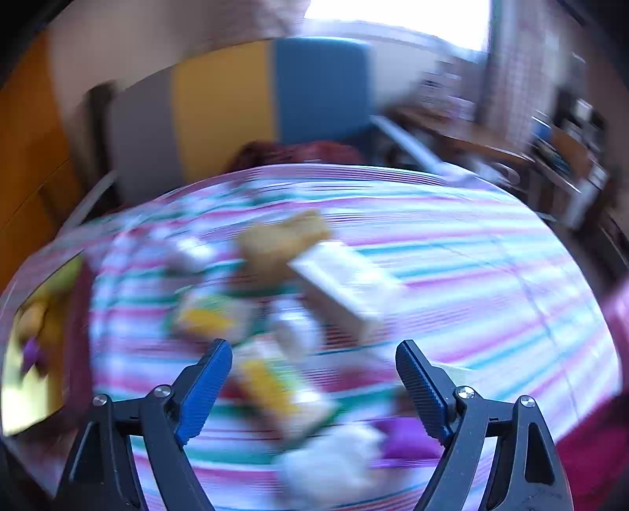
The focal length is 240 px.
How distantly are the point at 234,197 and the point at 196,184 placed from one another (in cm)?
15.9

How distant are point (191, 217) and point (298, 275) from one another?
247 mm

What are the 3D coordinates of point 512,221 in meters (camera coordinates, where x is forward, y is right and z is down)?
(0.360, 0.407, -0.111)

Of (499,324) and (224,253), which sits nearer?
(499,324)

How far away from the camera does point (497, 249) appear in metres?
0.308

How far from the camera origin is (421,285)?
270 mm

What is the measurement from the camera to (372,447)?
129mm

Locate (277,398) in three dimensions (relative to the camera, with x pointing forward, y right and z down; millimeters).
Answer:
(172, -28, 97)

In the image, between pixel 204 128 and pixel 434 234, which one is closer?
pixel 434 234

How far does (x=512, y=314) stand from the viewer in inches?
9.16

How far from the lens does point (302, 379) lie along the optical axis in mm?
188

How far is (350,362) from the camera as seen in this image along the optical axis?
21.6cm

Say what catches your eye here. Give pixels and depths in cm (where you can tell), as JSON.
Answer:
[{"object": "striped cloth", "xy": [472, 267], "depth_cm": 28.5}, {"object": "gold tray", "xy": [73, 322]}, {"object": "yellow cake", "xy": [283, 234], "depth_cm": 25.6}, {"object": "long yellow-and-green packet", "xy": [275, 387], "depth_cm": 17.6}, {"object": "white box", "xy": [342, 289], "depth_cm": 21.2}]

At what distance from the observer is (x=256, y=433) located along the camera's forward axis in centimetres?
17.1

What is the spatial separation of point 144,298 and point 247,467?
0.239 metres

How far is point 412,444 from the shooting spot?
125mm

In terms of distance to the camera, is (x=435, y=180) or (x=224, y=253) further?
(x=435, y=180)

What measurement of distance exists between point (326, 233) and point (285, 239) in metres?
0.062
